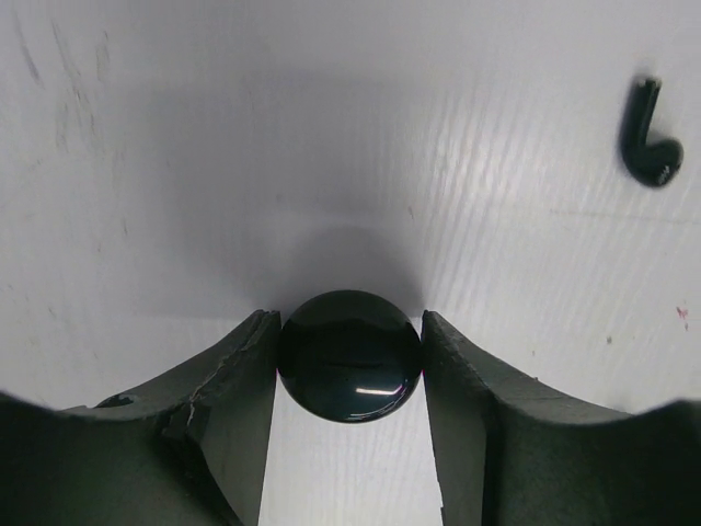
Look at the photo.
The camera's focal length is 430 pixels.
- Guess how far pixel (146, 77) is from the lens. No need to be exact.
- About 12cm
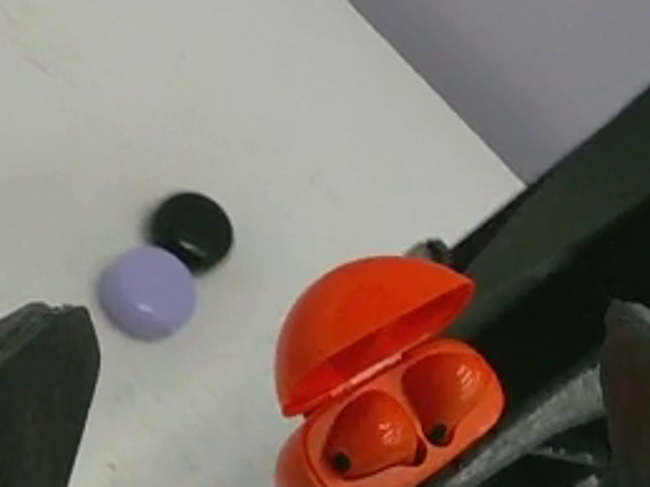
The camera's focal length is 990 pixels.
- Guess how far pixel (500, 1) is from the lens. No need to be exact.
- About 77cm
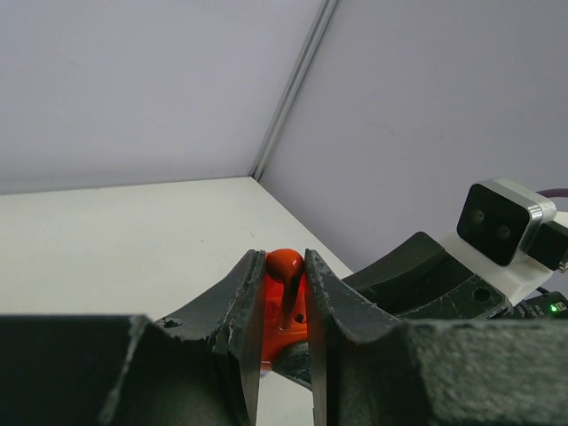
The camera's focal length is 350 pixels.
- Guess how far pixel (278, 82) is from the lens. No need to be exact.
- About 83cm
